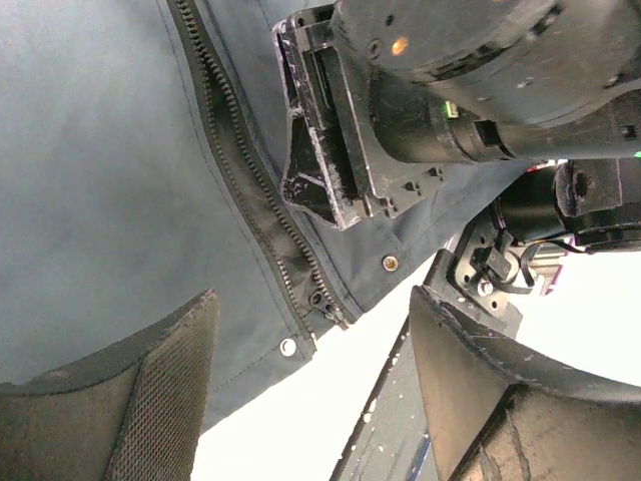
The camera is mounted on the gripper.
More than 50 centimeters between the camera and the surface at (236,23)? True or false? false
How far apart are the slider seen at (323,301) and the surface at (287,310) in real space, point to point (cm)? 3.0 centimeters
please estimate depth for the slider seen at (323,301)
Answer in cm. Somewhere near 29.1 centimeters.
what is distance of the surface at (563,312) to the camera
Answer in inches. Depth: 17.4 inches.
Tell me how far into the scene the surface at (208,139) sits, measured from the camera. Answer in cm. About 26.0 centimeters.
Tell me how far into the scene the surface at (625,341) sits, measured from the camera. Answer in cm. About 50.2 centimeters from the camera.
